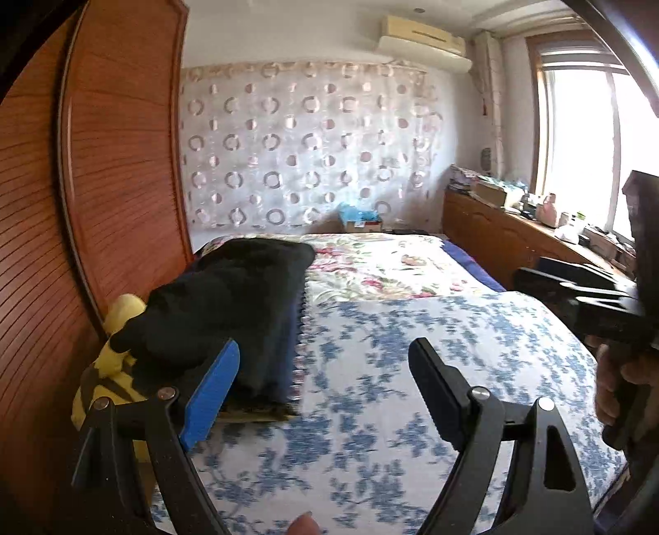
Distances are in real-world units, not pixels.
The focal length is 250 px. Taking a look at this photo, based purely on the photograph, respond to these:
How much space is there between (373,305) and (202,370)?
33.9cm

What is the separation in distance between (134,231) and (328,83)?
1.740 metres

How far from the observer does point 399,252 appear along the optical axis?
127.2 centimetres

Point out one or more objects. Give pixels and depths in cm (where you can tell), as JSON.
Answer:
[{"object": "pink-flowered quilt", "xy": [383, 264], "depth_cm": 115.1}, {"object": "yellow plush toy", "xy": [107, 371]}, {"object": "folded black garment", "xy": [231, 301]}, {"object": "wooden wardrobe", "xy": [103, 185]}, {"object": "bed", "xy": [370, 364], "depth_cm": 29.1}, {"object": "wooden dresser", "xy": [507, 239], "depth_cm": 142.7}]

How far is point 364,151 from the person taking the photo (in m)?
1.849

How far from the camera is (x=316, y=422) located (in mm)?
219

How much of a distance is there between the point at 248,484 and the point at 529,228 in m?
1.811

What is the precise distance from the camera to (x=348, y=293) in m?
0.920

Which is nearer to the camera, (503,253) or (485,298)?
(485,298)

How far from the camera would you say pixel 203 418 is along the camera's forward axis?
0.235 feet

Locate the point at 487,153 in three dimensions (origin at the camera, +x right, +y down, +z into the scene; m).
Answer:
(1.511, -1.135, 1.764)

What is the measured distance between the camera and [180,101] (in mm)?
1425

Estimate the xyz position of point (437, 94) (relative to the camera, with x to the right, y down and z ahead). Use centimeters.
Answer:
(100.0, -159.1, 162.2)

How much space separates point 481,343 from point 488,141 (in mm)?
2300

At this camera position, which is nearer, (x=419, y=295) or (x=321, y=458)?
(x=321, y=458)

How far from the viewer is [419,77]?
154.1cm

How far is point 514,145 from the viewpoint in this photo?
4.849 feet

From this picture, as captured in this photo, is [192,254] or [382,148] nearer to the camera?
[192,254]
